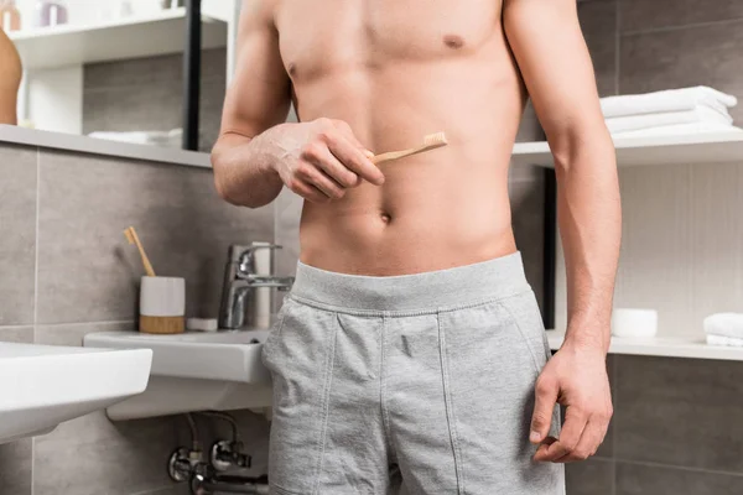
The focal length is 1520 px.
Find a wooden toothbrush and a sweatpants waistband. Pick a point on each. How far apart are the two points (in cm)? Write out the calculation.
Wooden toothbrush: pixel (421, 149), depth ≈ 207.5 cm
Sweatpants waistband: pixel (412, 286), depth ≈ 220.3 cm
Gap across the image ≈ 19.1 cm
Depth gap = 220.3 − 207.5 = 12.8 cm
Total distance = √(gap across the image² + depth gap²) = √(19.1² + 12.8²) = 23.0 cm
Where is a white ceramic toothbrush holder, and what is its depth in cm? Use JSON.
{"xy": [162, 305], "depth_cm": 285.5}
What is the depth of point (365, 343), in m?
2.20
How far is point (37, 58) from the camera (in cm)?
300.3
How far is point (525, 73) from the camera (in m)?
2.27
